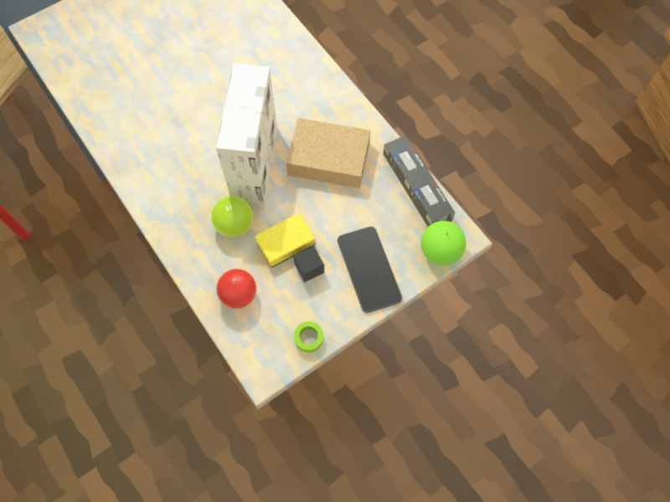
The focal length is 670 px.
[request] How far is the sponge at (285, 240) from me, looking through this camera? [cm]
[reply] about 119.2 centimetres
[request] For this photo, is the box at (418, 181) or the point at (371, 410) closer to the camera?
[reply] the box at (418, 181)
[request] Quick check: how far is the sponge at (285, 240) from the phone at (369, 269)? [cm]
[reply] about 15.8 centimetres
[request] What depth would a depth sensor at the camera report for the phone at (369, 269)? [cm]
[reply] about 119.3 centimetres
